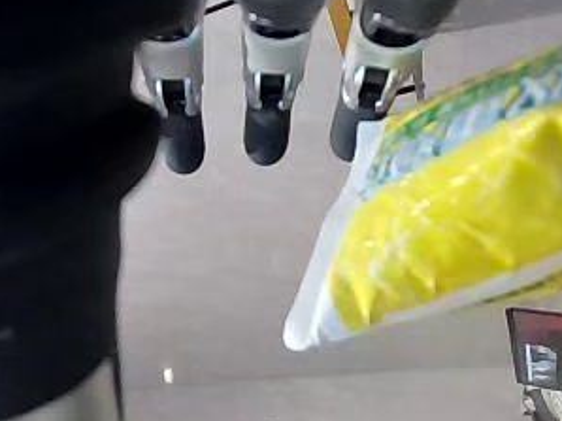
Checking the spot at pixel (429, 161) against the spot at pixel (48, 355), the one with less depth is the spot at pixel (48, 355).
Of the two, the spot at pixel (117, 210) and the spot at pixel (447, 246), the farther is the spot at pixel (447, 246).
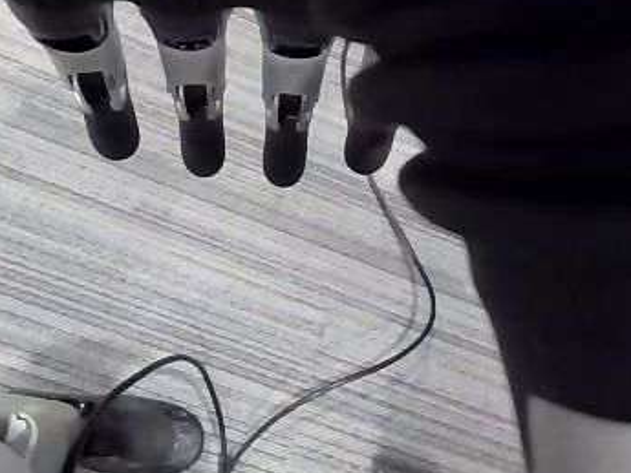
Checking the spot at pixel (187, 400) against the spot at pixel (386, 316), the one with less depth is the spot at pixel (187, 400).
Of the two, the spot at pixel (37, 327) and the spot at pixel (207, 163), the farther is the spot at pixel (37, 327).
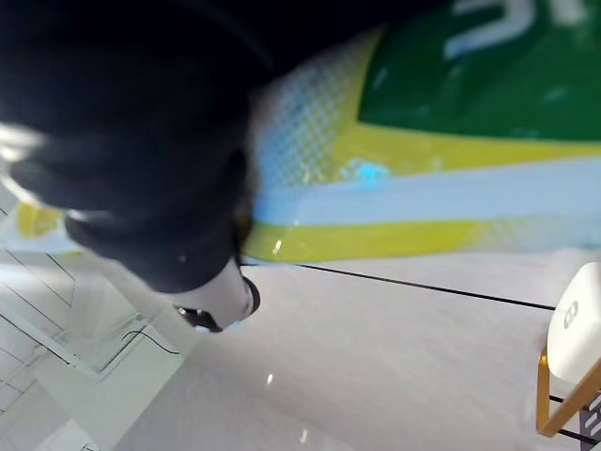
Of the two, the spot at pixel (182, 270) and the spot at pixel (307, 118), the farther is the spot at pixel (182, 270).
